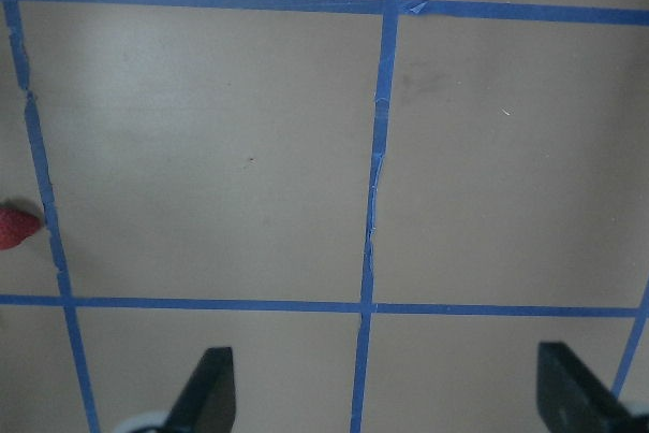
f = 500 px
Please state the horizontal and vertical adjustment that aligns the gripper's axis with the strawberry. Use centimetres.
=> Left by 24.7 centimeters and up by 0.4 centimeters
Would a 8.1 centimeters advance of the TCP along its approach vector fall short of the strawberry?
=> Yes
